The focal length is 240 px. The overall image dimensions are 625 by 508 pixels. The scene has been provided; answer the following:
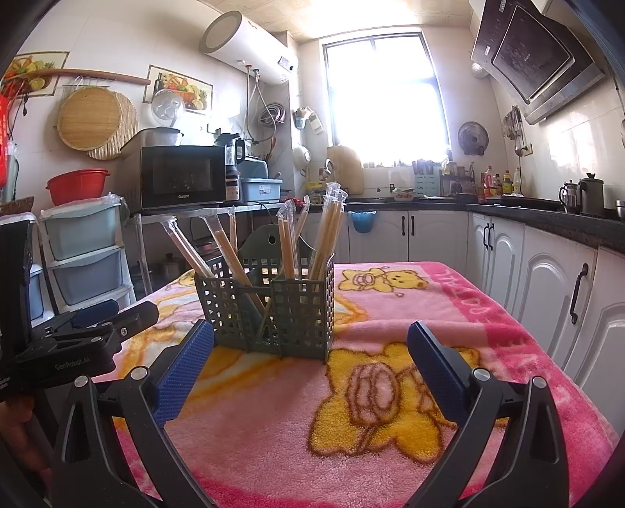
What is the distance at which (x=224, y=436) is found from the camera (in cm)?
16.0

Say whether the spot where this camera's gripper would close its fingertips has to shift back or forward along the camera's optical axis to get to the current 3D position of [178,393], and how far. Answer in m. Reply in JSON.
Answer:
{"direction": "back", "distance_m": 0.059}

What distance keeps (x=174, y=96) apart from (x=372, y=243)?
1617mm

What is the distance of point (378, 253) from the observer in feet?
5.180

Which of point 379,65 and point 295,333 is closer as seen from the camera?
point 295,333

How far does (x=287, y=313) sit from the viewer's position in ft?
0.895

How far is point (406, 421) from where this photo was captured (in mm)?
166

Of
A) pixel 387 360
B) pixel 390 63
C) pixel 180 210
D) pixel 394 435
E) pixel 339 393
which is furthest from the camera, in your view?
pixel 390 63

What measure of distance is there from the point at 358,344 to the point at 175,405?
274 millimetres

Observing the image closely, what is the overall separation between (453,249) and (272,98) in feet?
6.505

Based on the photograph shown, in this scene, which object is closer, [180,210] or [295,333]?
[295,333]

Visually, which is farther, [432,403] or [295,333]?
[295,333]

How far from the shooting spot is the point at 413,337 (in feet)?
0.333

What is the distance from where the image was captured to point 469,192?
1.565m

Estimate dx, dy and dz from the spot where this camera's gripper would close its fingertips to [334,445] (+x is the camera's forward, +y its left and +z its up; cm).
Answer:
(2.3, -1.9, -11.9)

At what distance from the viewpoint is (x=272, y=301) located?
0.272 metres

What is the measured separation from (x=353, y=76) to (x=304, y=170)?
1.192 meters

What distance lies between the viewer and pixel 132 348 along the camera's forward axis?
0.945ft

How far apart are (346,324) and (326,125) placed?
220.7 cm

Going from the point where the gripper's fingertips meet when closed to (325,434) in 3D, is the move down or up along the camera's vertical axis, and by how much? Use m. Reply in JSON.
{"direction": "down", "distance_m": 0.117}

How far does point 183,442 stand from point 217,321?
0.178m

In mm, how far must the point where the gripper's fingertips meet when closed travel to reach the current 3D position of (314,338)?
156

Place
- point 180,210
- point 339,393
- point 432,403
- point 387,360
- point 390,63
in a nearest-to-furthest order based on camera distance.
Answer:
point 432,403 → point 339,393 → point 387,360 → point 180,210 → point 390,63

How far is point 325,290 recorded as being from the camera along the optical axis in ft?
0.833

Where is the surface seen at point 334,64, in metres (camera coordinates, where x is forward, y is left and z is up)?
(1.993, -0.266, 2.112)

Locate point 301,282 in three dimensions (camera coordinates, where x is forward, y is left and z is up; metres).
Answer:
(0.259, 0.010, -0.027)

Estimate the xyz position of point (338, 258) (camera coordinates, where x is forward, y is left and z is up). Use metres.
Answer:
(1.710, -0.199, -0.014)
